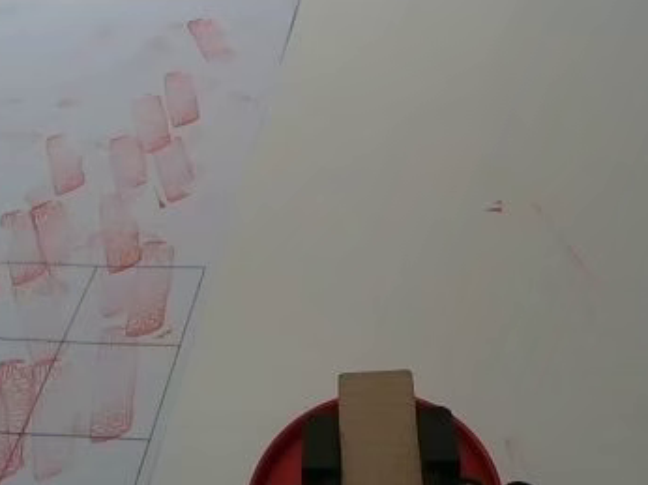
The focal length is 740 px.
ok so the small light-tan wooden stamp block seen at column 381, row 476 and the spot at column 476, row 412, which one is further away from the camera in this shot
The spot at column 476, row 412.
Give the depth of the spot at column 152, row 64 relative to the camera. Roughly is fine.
Roughly 35 cm.
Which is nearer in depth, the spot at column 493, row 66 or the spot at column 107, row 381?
The spot at column 107, row 381.
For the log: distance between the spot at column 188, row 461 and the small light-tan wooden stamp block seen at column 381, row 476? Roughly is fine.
Roughly 8 cm.
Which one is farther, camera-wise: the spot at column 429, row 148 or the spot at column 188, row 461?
The spot at column 429, row 148.
